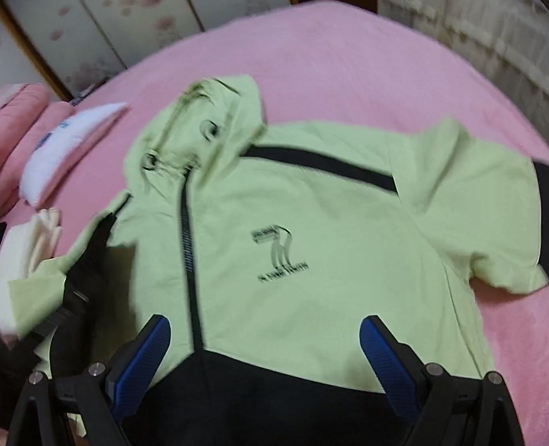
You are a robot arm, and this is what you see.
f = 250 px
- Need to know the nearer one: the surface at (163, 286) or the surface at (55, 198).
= surface at (163, 286)
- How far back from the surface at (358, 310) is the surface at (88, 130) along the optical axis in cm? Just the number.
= 32.9
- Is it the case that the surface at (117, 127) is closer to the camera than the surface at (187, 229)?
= no
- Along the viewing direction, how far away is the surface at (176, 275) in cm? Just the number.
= 26.7
